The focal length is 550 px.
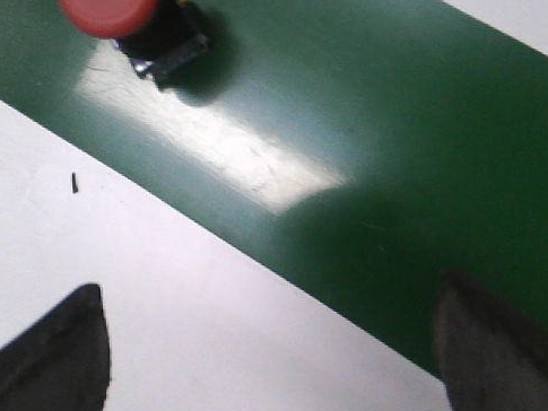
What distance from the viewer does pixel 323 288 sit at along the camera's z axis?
260 mm

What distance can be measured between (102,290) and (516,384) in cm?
29.0

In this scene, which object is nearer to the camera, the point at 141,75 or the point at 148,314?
the point at 141,75

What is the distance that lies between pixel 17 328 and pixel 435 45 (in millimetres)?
293

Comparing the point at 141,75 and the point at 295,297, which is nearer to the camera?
the point at 141,75

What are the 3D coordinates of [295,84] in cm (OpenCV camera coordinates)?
(1.0, -5.7, 26.0)

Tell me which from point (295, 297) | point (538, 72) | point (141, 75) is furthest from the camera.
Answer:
point (295, 297)

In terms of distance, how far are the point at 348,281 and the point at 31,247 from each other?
0.682ft

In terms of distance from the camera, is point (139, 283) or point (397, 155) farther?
point (139, 283)

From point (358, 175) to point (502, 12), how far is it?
0.14m

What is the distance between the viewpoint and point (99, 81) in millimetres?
270

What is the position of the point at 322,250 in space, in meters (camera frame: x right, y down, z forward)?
(0.023, 0.021, 0.260)

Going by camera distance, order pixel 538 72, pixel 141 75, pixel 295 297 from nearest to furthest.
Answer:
pixel 141 75 → pixel 538 72 → pixel 295 297

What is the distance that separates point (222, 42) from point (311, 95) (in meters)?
0.05

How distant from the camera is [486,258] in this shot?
0.25 meters

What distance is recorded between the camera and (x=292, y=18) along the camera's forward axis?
259 mm

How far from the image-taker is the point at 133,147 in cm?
26.8

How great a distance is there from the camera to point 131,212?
34.2cm

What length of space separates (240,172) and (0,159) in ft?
0.60

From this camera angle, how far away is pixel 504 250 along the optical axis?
0.25m

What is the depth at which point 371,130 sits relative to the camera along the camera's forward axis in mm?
257

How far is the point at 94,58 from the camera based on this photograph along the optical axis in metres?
0.27

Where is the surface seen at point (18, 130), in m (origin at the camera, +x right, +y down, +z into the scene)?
(-0.163, -0.048, 0.353)
